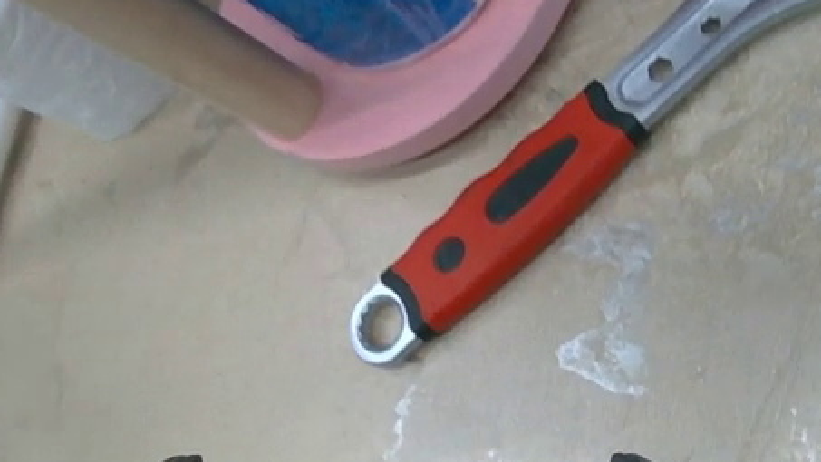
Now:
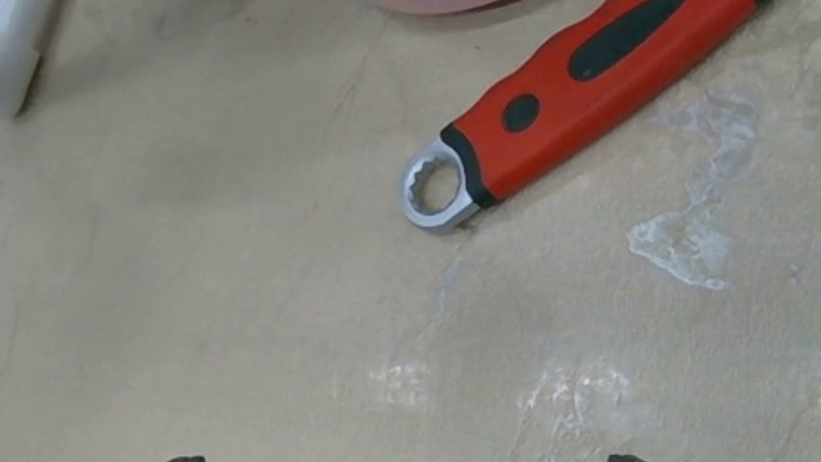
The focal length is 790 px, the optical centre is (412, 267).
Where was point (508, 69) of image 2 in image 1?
[434, 215]
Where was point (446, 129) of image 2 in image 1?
[385, 273]
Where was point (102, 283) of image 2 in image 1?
[72, 443]
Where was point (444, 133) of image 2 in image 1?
[384, 276]
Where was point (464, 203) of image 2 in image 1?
[409, 338]
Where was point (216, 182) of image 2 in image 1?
[177, 335]
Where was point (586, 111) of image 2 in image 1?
[505, 249]
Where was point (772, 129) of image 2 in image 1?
[664, 250]
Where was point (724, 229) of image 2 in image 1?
[636, 340]
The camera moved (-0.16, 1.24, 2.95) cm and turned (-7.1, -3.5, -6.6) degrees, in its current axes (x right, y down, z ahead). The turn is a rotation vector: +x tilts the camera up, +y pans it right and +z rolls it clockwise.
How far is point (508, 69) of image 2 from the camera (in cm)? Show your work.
In image 1: (434, 215)
Lens distortion: small
Without the rotation = (434, 215) rotated by (7.1, 3.5, 6.6) degrees = (495, 121)
Shift in y = 121 - 69 = 52 px
Pixels from centre = 121 - 267 = -146 px
Depth = (focal length * move down - pixels from centre * move ahead) / shift = (790 * 1.24 - (-146) * 2.95) / 52 = (979.6 - (-430.7)) / 52 = 1410.3 / 52 = 27.1 cm
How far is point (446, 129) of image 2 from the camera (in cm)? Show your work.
In image 1: (385, 273)
Lens distortion: small
Without the rotation = (385, 273) rotated by (7.1, 3.5, 6.6) degrees = (438, 175)
Shift in y = 175 - 129 = 46 px
Pixels from centre = 175 - 267 = -92 px
Depth = (focal length * move down - pixels from centre * move ahead) / shift = (790 * 1.24 - (-92) * 2.95) / 46 = (979.6 - (-271.4)) / 46 = 1251 / 46 = 27.2 cm
